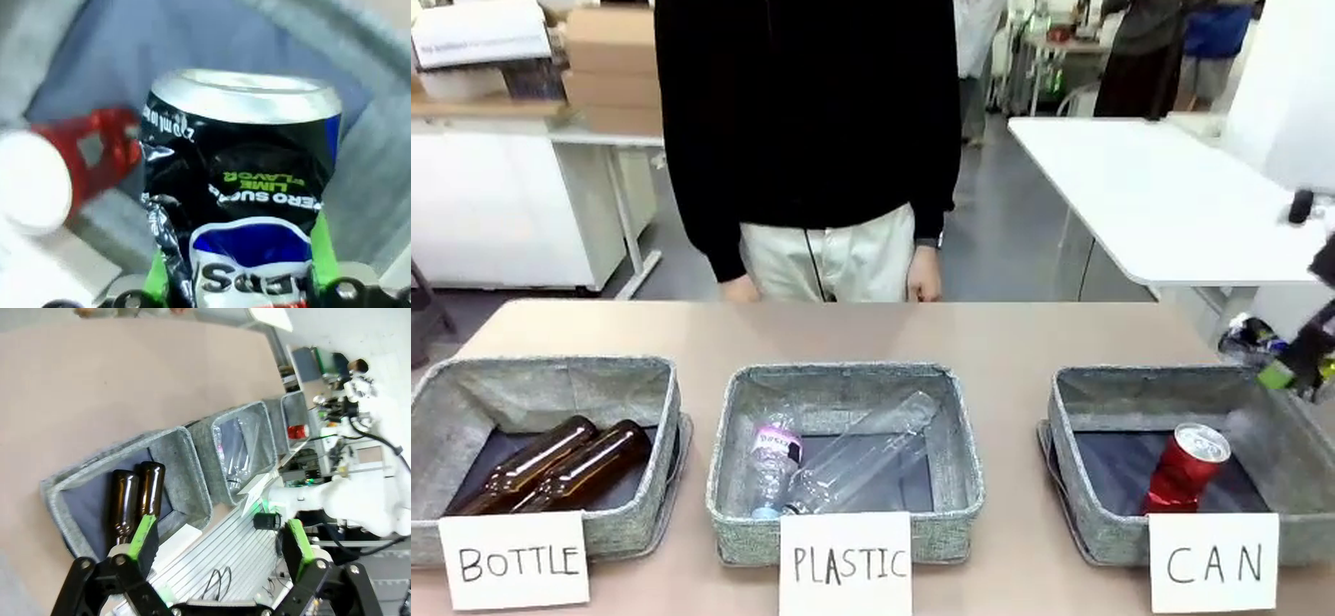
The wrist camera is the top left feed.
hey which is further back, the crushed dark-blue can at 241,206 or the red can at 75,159 The red can.
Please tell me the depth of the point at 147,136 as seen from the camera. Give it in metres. 0.120 metres.
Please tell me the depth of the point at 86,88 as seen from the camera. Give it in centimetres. 29.1 centimetres.
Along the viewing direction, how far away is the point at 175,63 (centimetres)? 27.3 centimetres.
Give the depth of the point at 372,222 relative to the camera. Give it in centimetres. 27.6 centimetres.
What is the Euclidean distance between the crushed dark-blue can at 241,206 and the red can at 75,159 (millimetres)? 126 millimetres.
